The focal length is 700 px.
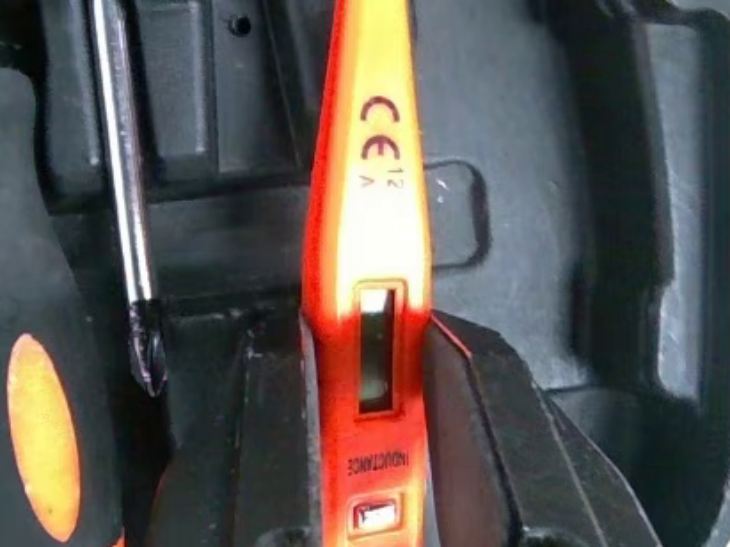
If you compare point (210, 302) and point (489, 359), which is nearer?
point (489, 359)

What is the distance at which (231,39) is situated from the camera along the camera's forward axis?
108 millimetres

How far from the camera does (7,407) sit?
93 millimetres

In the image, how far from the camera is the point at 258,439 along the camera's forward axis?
66 millimetres

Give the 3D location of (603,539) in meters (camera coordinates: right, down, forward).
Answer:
(0.021, 0.023, 0.061)

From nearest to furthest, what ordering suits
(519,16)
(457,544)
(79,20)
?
(457,544) < (79,20) < (519,16)

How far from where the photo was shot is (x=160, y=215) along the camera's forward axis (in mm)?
113

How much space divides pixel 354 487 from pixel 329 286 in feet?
0.09

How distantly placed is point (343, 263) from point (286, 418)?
2.6 cm

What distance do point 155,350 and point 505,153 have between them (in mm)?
69

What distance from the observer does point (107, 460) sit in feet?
0.34

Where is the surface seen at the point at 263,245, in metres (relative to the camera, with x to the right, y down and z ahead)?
(-0.017, -0.005, 0.116)

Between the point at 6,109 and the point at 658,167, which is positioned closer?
the point at 6,109

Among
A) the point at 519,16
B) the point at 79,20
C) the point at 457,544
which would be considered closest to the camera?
the point at 457,544

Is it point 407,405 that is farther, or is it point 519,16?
point 519,16

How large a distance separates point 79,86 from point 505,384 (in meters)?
0.07

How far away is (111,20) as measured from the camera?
100 mm

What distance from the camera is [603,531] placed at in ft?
0.20

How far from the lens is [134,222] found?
10.1cm

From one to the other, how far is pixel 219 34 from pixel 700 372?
0.313 ft

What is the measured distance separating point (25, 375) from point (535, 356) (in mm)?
86

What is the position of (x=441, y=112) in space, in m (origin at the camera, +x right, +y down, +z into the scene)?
(0.013, -0.028, 0.125)

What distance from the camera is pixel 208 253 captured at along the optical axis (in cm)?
11.4
